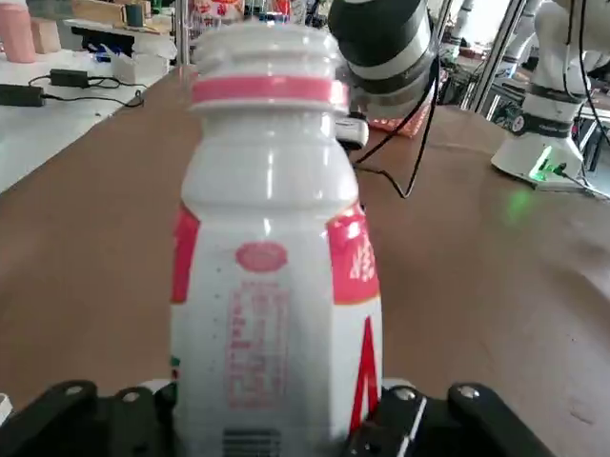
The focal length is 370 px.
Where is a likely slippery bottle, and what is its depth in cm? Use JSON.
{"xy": [276, 308], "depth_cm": 8.4}
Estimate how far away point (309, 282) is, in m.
0.085
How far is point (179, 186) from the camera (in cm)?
60.5
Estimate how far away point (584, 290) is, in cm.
53.4
